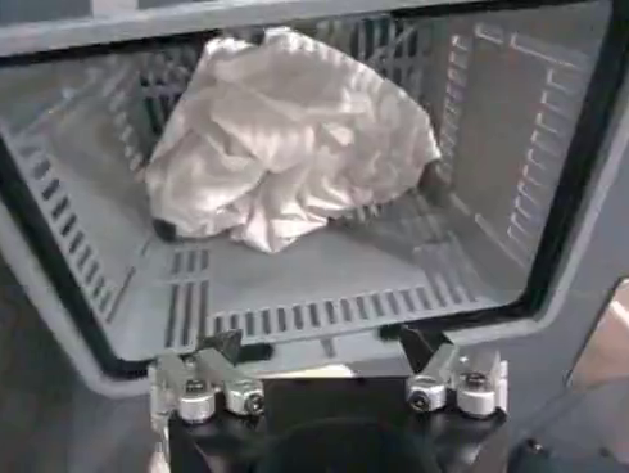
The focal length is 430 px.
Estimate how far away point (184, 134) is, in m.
0.464
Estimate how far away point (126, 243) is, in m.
0.461
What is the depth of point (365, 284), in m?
0.460
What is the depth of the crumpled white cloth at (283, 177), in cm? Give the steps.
Actual size ~ 23.4 cm
Edge pixels: (249, 245), (346, 55)
Apparent size = sqrt((346 - 249)**2 + (245 - 55)**2) = 213 px
Depth = focal length * actual size / apparent size = 430 * 23.4 / 213 = 47.2 cm
